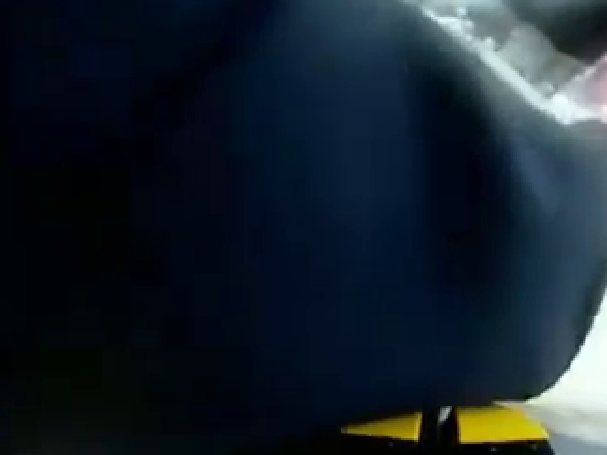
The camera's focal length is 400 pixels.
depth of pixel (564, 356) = 8.8 cm
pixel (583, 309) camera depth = 8.5 cm
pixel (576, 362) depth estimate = 9.0 cm
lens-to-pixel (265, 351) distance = 7.2 cm
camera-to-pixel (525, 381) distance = 8.9 cm
